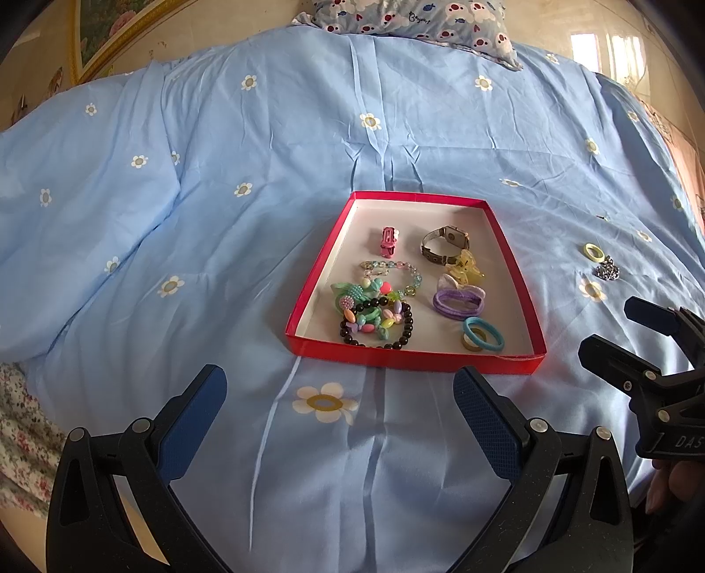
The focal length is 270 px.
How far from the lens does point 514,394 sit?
6.48 inches

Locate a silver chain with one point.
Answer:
(607, 270)

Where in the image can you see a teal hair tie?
(482, 333)

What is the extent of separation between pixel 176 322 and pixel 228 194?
1.267ft

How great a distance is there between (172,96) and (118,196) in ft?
1.18

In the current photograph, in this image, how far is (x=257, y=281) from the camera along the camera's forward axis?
300 millimetres

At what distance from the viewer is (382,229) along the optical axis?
14.32 inches

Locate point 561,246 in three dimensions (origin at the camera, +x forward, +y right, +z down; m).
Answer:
(0.287, 0.314, -0.062)

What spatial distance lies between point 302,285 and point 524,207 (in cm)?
36.6

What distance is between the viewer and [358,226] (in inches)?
14.76

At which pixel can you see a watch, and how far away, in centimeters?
[445, 243], 32.7 centimeters

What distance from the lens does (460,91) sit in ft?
1.54

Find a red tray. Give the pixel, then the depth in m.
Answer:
(520,282), 0.228 m

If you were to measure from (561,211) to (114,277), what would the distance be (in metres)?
0.86

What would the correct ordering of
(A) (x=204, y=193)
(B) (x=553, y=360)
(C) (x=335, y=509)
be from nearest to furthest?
1. (C) (x=335, y=509)
2. (B) (x=553, y=360)
3. (A) (x=204, y=193)

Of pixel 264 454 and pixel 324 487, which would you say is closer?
pixel 324 487

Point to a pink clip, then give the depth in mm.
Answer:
[388,241], 319 mm

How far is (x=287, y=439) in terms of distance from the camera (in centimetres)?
15.9

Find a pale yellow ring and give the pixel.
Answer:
(594, 251)

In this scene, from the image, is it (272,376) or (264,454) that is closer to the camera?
(264,454)

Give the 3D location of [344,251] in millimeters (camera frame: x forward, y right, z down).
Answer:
(334, 5, -47)

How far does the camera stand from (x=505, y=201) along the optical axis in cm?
37.6

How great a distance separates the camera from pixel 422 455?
14.3 centimetres
